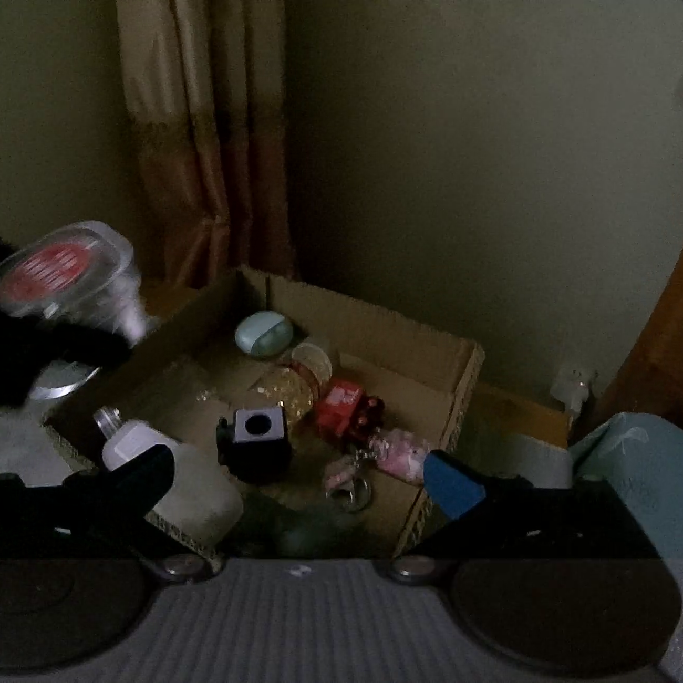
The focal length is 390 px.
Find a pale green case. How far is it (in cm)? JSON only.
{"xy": [264, 334], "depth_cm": 36.5}
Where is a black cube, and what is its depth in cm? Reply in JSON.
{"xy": [256, 436], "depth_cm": 24.7}
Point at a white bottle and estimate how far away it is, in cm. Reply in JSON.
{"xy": [188, 484], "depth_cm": 19.4}
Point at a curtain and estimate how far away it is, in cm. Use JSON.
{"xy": [204, 142], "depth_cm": 48.2}
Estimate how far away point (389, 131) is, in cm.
63.7
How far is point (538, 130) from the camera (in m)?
0.486
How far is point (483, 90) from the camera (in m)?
0.496
